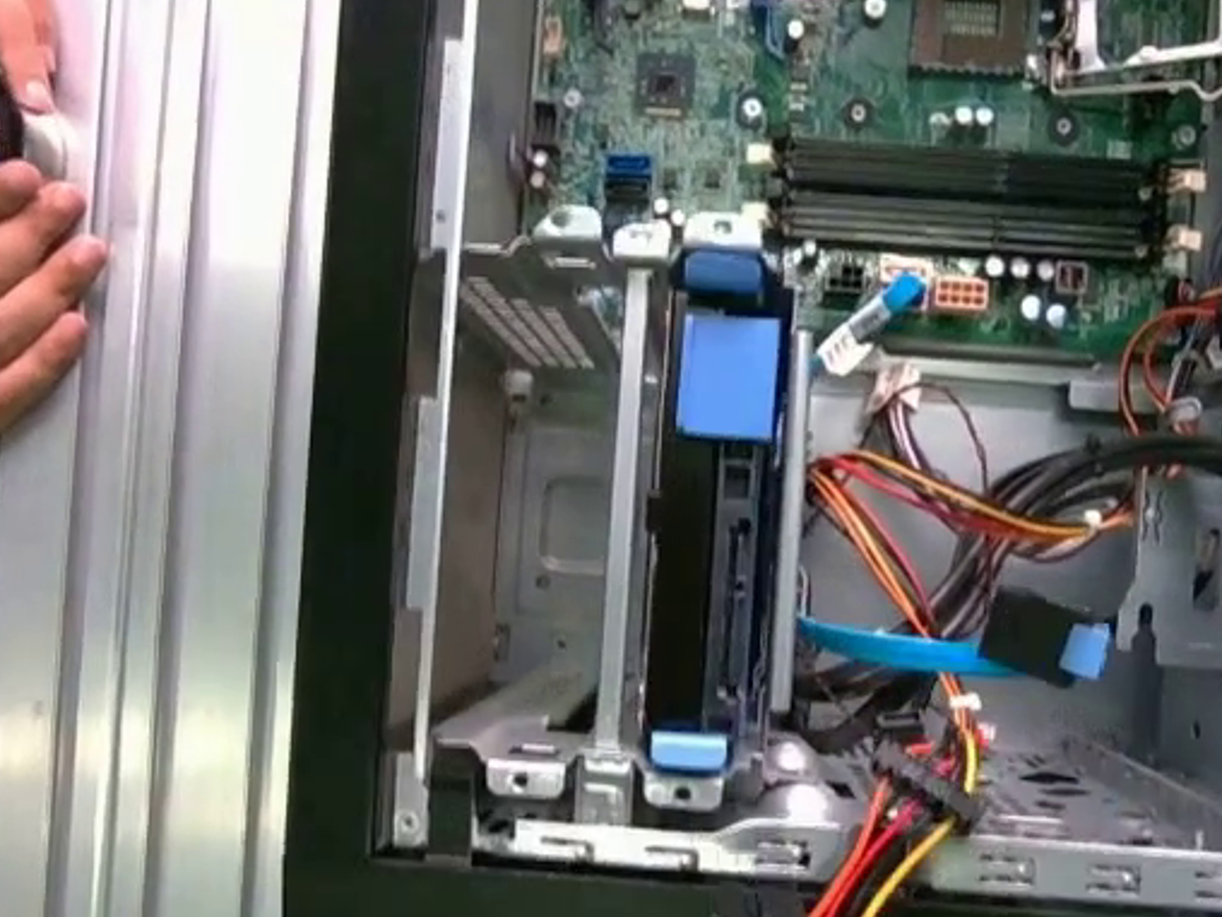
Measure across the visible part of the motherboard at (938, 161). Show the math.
True size ≈ 23.4 cm
Edges: (529, 148), (1190, 169)
Size in pixels = sqrt((1190 - 529)^2 + (169 - 148)^2) = 661 px
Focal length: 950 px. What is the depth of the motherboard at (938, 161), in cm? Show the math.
Depth = focal length * true size / size in pixels = 950 * 23.4 / 661 = 33.6 cm
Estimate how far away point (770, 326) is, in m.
0.210
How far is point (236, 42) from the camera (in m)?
0.373
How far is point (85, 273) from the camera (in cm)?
36.8
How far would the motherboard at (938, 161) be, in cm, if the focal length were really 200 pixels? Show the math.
Depth = focal length * true size / size in pixels = 200 * 23.4 / 661 = 7.1 cm
